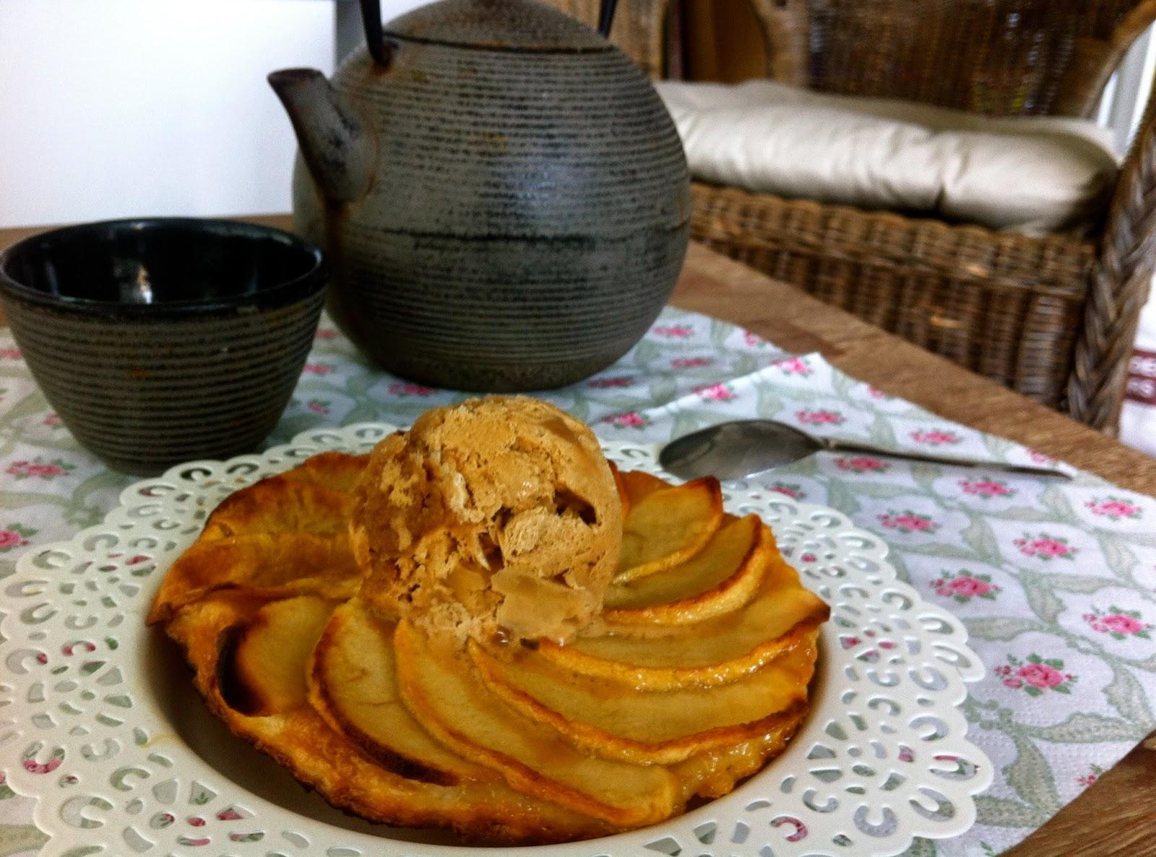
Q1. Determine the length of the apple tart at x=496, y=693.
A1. about 5.1 in

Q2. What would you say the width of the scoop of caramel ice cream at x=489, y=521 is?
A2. about 2.2 in

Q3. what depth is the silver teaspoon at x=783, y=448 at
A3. about 17.7 in

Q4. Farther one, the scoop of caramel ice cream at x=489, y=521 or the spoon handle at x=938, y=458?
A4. the spoon handle

